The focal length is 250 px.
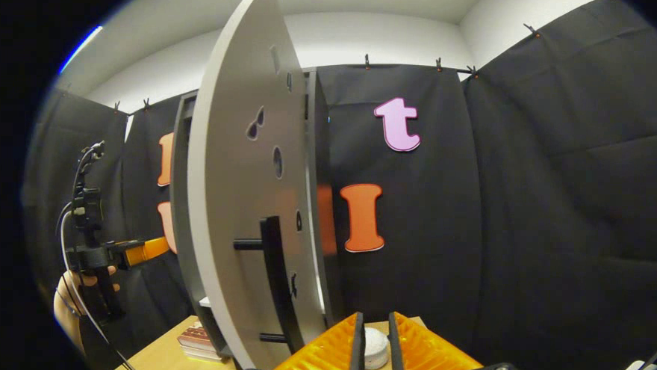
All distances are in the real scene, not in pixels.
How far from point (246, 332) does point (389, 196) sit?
0.95 metres

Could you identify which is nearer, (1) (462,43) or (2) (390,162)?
(2) (390,162)

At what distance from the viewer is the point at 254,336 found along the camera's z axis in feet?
0.55

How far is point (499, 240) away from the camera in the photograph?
0.84 meters

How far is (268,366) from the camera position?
0.16 m

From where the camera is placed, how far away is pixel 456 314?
896 millimetres

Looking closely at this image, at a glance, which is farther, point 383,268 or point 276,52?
point 383,268

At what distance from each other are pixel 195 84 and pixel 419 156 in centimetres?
197.0

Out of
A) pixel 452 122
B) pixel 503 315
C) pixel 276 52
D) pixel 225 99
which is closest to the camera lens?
pixel 225 99

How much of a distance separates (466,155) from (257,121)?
1066 mm

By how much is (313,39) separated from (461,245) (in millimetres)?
2081

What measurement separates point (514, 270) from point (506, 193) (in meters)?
0.38

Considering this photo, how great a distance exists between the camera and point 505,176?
83.6 cm

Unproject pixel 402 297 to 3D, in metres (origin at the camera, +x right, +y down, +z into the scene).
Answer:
(0.331, 0.597, 0.965)

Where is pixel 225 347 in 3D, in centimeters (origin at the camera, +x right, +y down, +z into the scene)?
(-37.9, 58.3, 56.9)

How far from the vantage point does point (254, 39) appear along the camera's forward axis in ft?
0.70

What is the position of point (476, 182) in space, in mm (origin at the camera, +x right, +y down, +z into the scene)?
(700, -30, 988)

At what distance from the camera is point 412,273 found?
976mm

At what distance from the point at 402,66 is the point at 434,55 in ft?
3.08

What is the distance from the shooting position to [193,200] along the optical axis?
14.7 cm

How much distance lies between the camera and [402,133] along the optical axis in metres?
1.07

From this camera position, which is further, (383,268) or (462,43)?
(462,43)

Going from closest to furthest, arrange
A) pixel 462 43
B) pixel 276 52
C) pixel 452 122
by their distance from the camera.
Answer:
pixel 276 52 → pixel 452 122 → pixel 462 43
